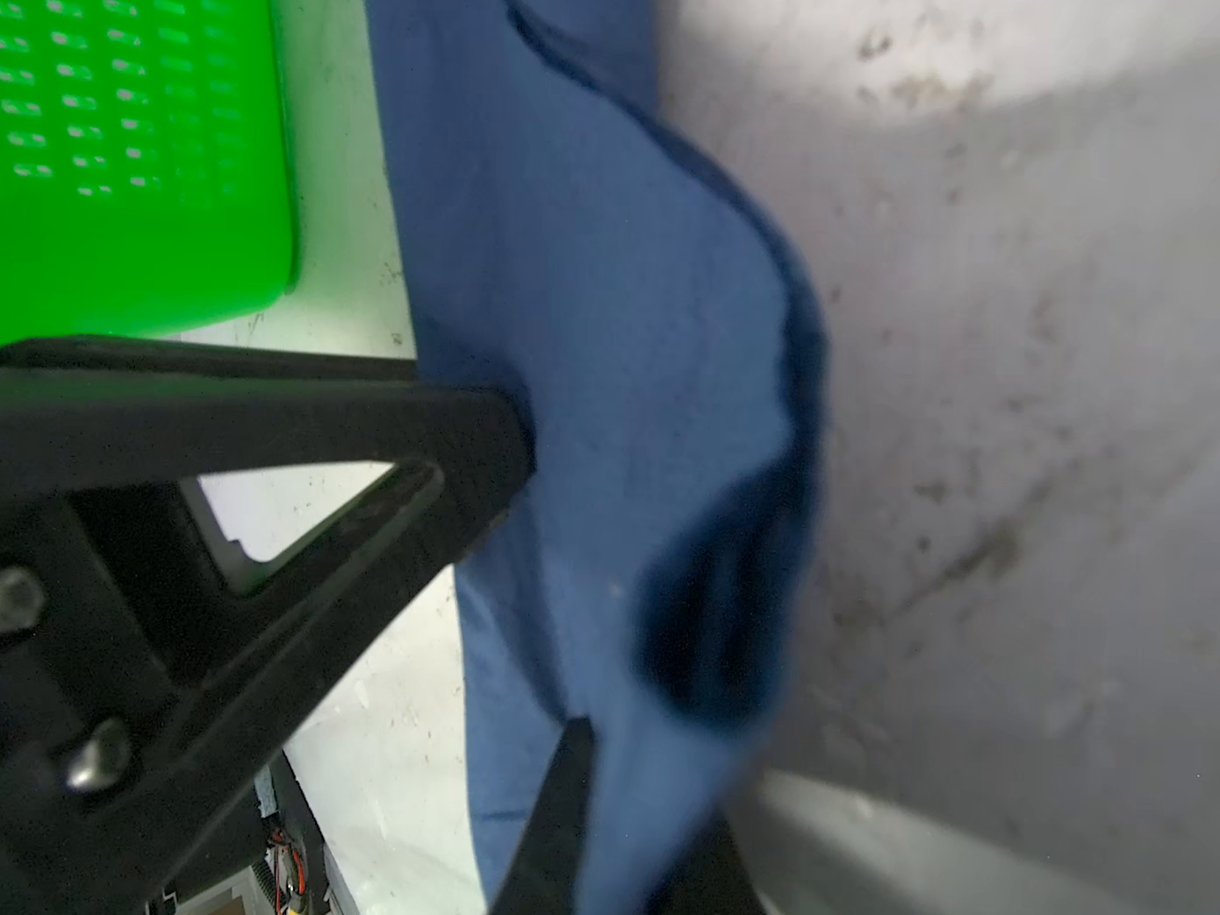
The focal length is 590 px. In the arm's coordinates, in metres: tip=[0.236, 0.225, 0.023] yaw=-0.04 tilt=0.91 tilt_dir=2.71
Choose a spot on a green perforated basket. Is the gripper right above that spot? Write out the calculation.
Green perforated basket: pixel (66, 184)
Spot straight below the gripper: (654, 719)
Offset right in the picture ≈ -0.166 m
Offset up in the picture ≈ 0.096 m
Picture right, in the arm's axes = (cos(yaw), sin(yaw)) = (cos(-0.04), sin(-0.04)) = (0.999, -0.040)
Picture up, in the arm's axes = (-sin(yaw), cos(yaw)) = (0.040, 0.999)
Move = offset right × picture right + offset up × picture up = -0.166 × (0.999, -0.040) + 0.096 × (0.040, 0.999) = (-0.162, 0.103) m
Target = tip + move = (0.236, 0.225) + (-0.162, 0.103) = (0.074, 0.328) m
Length of the move = √((-0.162)² + 0.103²) = 0.192 m
Lined up (within 0.02 m)? 0.192 ≥ 0.02, so no
